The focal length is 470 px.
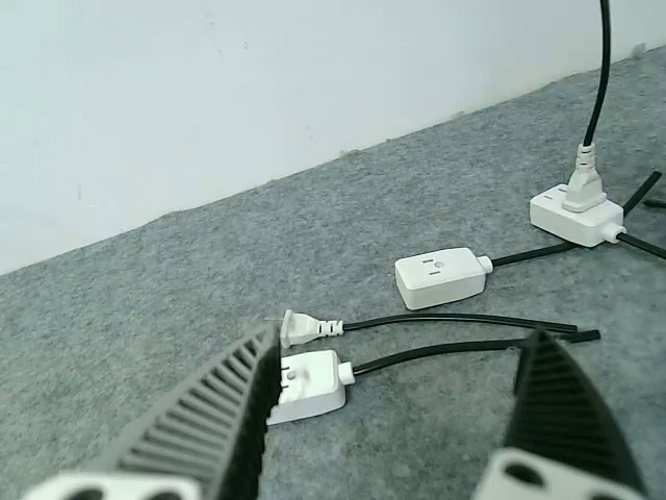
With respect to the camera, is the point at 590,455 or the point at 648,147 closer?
the point at 590,455

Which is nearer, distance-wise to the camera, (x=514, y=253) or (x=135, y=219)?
(x=514, y=253)

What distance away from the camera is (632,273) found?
26.9 centimetres

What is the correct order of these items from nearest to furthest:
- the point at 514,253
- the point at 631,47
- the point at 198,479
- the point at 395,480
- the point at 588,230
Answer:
the point at 198,479 → the point at 395,480 → the point at 588,230 → the point at 514,253 → the point at 631,47

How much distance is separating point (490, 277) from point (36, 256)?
16.84 inches

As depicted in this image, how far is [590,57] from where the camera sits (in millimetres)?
460

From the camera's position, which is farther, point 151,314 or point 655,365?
point 151,314

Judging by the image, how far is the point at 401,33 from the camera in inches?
16.53

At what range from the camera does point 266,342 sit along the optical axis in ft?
0.364

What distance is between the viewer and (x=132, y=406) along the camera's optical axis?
289 millimetres

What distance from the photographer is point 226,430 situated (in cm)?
8.5

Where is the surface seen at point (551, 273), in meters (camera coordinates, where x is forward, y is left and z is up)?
(0.285, -0.133, -0.014)

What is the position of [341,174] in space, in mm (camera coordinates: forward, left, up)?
(443, -10, 72)

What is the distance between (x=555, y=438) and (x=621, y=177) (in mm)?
316

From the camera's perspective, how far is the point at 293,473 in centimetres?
23.0

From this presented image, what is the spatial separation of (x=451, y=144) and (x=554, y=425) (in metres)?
0.377

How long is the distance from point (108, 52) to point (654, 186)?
0.427 m

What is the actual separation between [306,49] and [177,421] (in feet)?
1.279

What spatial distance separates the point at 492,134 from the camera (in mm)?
427

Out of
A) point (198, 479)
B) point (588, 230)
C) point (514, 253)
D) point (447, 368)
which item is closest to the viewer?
point (198, 479)

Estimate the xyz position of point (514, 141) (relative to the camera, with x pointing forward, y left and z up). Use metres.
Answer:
(0.409, -0.159, 0.095)

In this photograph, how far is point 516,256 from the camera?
0.297m

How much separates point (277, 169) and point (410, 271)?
23.1 cm
